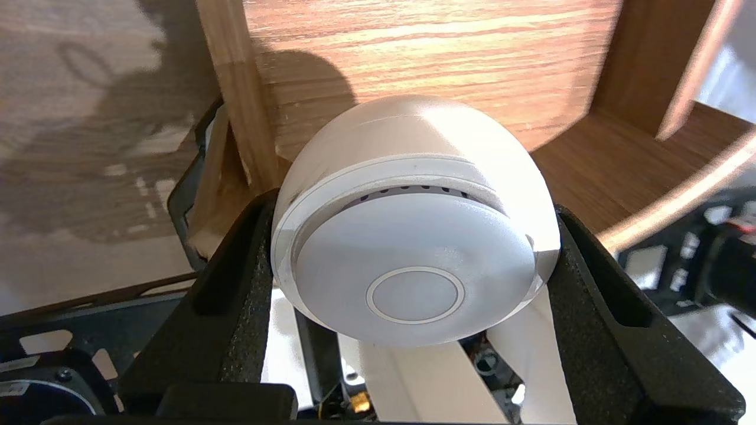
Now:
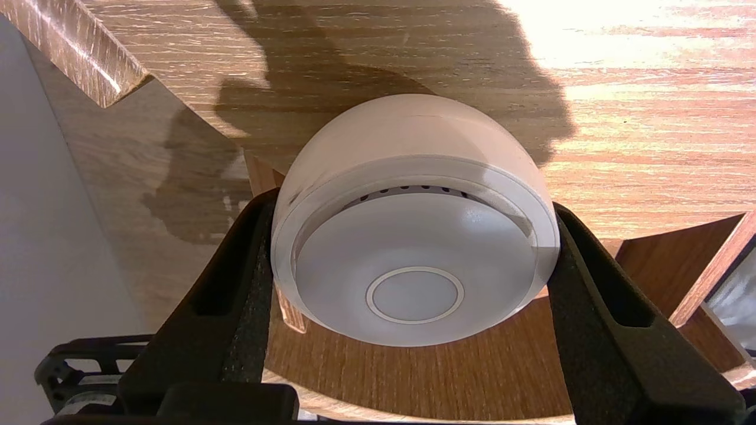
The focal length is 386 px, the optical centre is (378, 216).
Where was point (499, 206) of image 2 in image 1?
moved
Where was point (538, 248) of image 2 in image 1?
moved
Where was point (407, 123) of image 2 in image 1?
moved
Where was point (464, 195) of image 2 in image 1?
moved
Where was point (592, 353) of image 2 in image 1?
on the gripper
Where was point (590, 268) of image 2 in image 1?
on the gripper
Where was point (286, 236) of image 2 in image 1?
moved
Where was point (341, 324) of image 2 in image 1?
moved
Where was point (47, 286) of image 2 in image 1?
out of view
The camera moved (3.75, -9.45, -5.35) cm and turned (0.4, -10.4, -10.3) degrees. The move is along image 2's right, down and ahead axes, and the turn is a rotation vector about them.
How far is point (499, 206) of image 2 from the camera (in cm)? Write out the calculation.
In image 1: it moved, so can't triangulate
Depth ≈ 9.6 cm
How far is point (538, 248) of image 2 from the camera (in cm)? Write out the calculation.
In image 1: it moved, so can't triangulate
Depth ≈ 10.4 cm
